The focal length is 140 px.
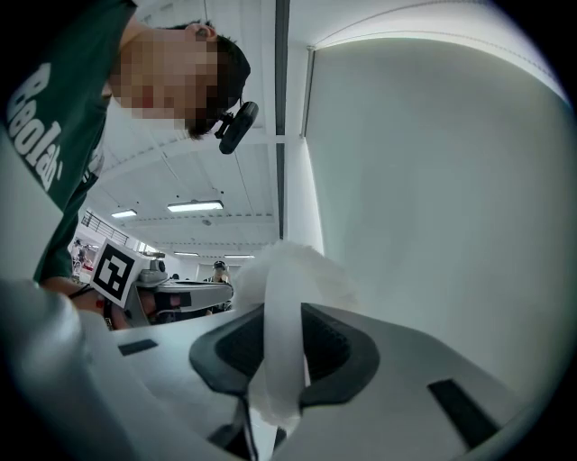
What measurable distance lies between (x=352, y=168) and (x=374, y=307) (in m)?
0.358

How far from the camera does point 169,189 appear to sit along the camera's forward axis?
2.020 m

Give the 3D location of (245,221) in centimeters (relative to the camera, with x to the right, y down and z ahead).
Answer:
(-93.7, -29.3, 298.0)

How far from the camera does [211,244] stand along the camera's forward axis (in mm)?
4553

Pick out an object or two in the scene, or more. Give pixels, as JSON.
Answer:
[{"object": "flat white handle", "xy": [280, 341]}]

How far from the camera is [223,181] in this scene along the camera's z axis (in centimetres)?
204.4

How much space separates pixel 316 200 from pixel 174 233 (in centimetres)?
476.4

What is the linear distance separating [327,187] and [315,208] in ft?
0.660

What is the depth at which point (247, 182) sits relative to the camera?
210.3 centimetres

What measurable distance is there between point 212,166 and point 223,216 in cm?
140.7

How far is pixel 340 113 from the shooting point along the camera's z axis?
1.226 ft

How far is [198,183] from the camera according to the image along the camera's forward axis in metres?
2.011

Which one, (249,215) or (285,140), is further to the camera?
(249,215)

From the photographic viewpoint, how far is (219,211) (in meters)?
2.772

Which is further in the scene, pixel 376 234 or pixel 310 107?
pixel 310 107

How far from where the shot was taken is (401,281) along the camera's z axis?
0.593ft

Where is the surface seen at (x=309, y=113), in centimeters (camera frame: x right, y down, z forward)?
(17.5, -95.1, 86.7)

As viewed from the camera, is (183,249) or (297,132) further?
(183,249)
